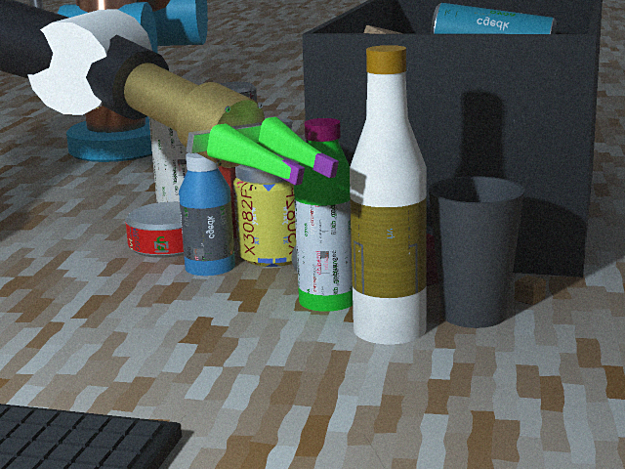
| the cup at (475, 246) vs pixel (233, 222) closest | the cup at (475, 246) |
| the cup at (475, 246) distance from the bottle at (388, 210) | 8.2 cm |
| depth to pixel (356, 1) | 311.6 cm |
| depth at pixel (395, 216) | 77.5 cm |
